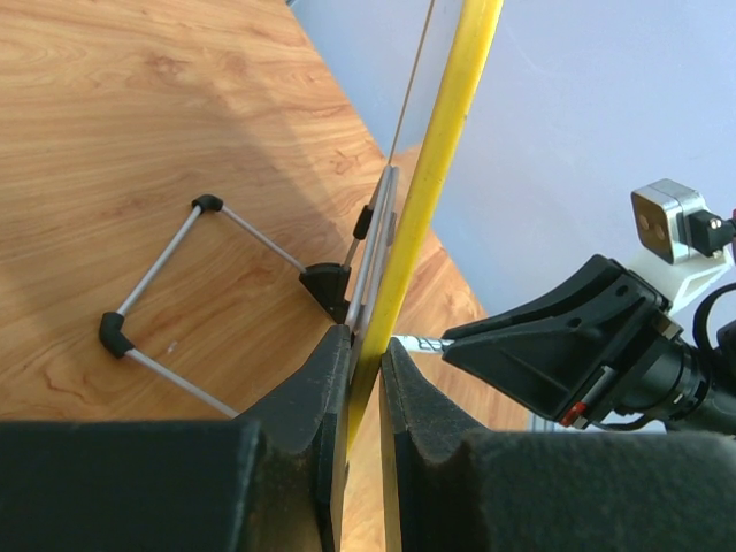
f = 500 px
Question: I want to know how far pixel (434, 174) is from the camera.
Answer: Its depth is about 9.9 centimetres.

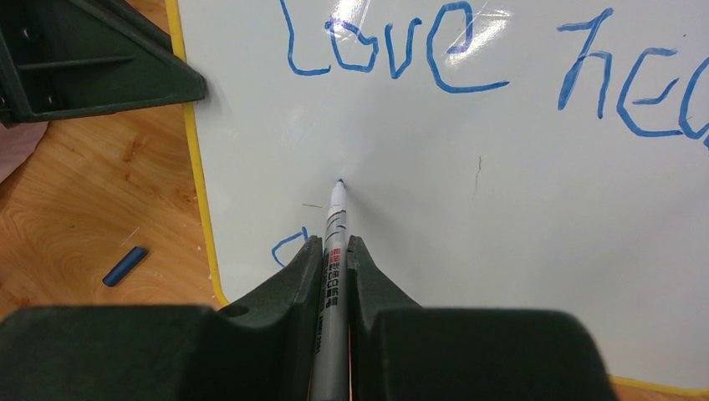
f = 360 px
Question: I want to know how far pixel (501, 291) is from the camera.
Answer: Its depth is about 21.8 centimetres.

